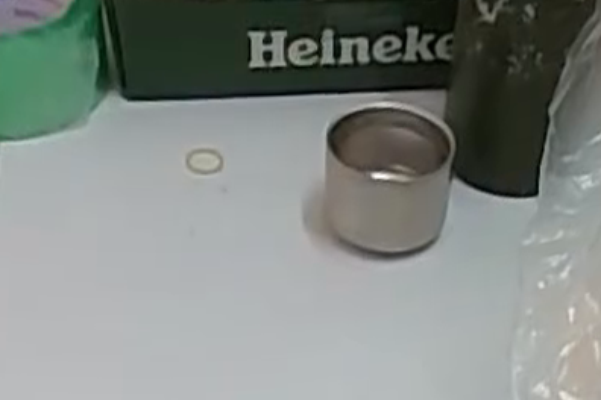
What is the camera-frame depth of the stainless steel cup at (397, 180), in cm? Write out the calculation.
Opposite edges: (389, 103), (389, 257)
Real size across the view ≈ 7.5 cm
Apparent size = 257 - 103 = 154 px
Focal length ≈ 1120 px
Distance = focal length * real size / apparent size = 1120 * 7.5 / 154 = 54.5 cm
